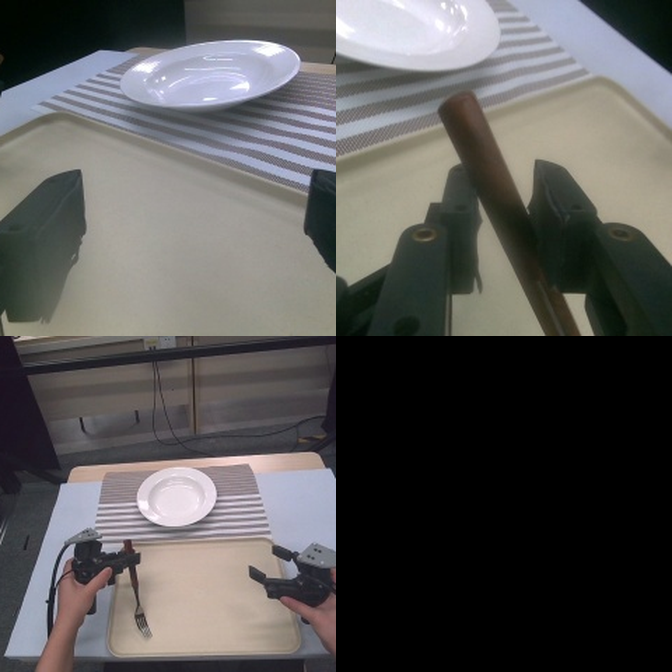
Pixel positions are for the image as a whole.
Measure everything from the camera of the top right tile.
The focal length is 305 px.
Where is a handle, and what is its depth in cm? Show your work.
Location: (487, 168)
Edges: (493, 226), (526, 210)
Span in pixels = sqrt((526 - 493)^2 + (226 - 210)^2) = 37 px
True span: about 1.1 cm
Distance = focal length * true span / span in pixels = 305 * 1.1 / 37 = 9.1 cm
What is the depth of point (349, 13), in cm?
26.1
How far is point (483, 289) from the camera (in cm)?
16.4
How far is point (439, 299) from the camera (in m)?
0.052
